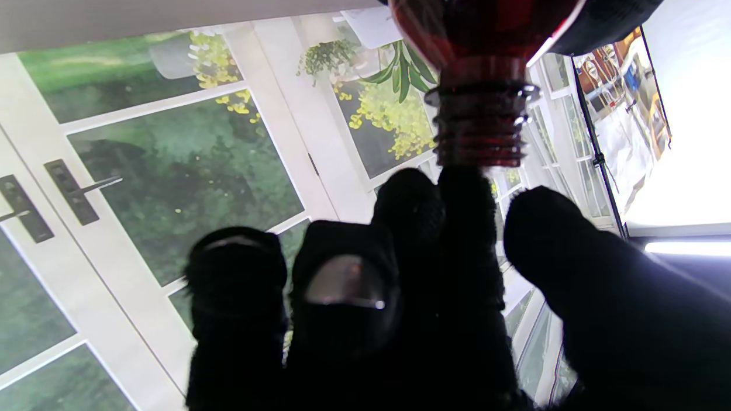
point (620, 26) depth value: 12 cm
point (50, 324) range from camera: 33 cm
point (351, 113) distance from viewpoint: 57 cm
distance camera to point (135, 373): 38 cm
